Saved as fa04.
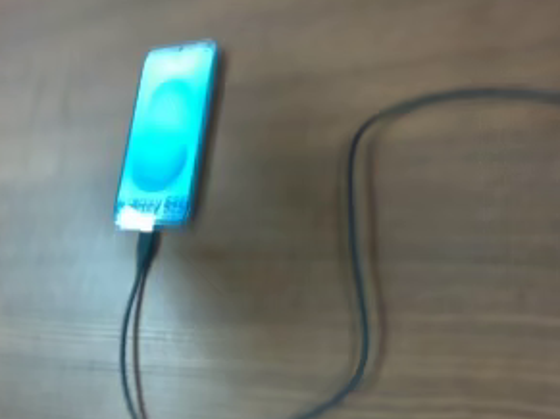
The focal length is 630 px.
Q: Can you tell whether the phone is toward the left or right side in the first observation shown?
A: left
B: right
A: A
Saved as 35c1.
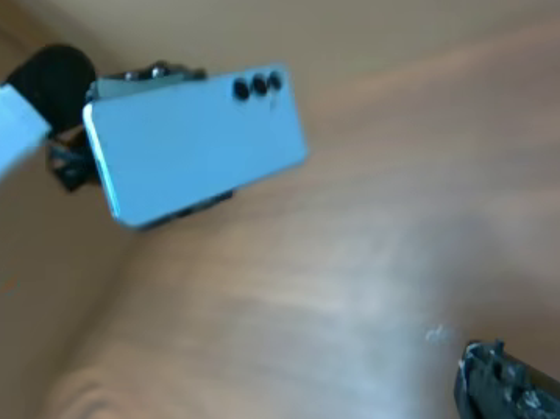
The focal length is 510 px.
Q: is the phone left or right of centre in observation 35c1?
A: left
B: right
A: A
